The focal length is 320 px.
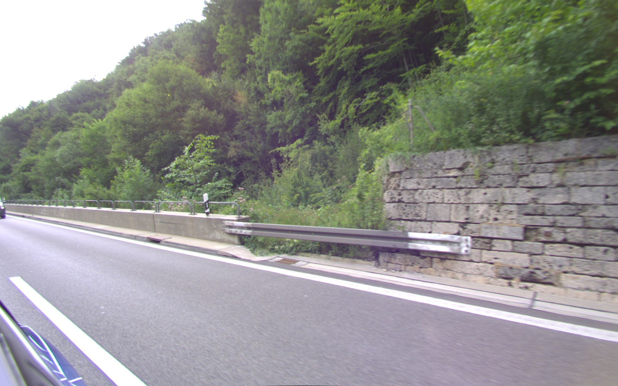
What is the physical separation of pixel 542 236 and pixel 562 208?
0.48 metres

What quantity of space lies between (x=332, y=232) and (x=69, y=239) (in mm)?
10367

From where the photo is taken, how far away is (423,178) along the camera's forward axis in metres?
6.17

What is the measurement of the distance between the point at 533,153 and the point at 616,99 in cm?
123

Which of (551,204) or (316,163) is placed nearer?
(551,204)

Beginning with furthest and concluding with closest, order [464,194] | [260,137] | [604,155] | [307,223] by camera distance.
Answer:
[260,137] → [307,223] → [464,194] → [604,155]

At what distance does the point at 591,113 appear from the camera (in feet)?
15.7

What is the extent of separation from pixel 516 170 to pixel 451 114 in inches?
68.9

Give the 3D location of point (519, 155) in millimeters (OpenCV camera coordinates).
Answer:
(3501, -570, 5222)

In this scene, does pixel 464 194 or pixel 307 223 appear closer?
pixel 464 194

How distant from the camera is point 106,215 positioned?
49.3ft

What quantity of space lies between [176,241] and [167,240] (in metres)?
0.32

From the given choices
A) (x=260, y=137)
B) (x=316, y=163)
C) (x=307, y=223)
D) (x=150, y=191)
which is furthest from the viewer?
(x=150, y=191)

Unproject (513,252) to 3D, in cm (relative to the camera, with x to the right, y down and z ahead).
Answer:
(323, 91, 495)

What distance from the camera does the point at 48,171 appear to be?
45.9 meters

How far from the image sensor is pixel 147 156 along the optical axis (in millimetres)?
27267

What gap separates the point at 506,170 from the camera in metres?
5.32

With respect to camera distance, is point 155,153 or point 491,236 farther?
point 155,153

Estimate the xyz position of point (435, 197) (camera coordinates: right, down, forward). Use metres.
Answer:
(2.44, 0.10, 5.97)

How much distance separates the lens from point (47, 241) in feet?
36.3

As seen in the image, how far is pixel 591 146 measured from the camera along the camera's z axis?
15.4ft

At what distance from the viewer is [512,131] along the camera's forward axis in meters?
5.50

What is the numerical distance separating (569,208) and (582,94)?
186 centimetres
